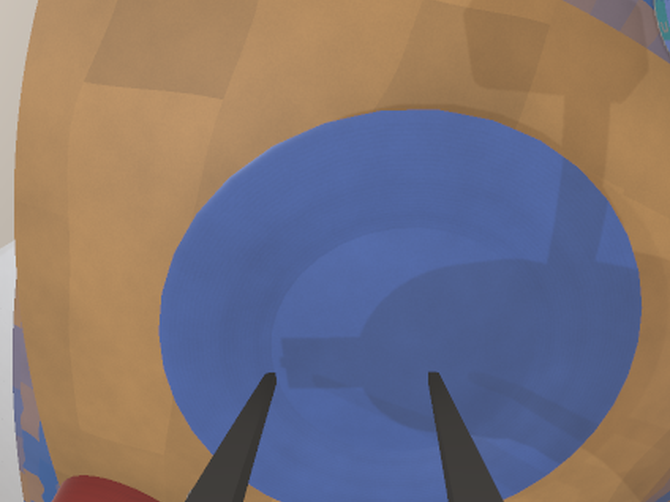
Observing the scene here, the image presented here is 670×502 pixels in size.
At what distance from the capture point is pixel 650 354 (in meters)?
0.167

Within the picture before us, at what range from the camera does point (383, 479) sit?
0.187m

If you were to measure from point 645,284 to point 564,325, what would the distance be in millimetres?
46

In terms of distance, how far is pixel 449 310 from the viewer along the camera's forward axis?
0.159m

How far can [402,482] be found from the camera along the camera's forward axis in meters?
0.186

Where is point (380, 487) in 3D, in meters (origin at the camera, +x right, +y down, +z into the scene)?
(0.020, 0.113, 0.187)

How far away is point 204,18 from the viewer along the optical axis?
0.130 meters

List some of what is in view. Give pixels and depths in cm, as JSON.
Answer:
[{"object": "plate", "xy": [395, 299], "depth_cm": 15.9}]

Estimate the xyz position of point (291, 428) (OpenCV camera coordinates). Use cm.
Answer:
(-2.0, 7.8, 18.1)

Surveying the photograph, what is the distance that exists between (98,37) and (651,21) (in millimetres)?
205

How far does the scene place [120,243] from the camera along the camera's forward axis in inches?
6.35

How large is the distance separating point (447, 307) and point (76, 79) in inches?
6.60

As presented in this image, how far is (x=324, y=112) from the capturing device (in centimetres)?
14.0

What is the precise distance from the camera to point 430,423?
7.09 inches
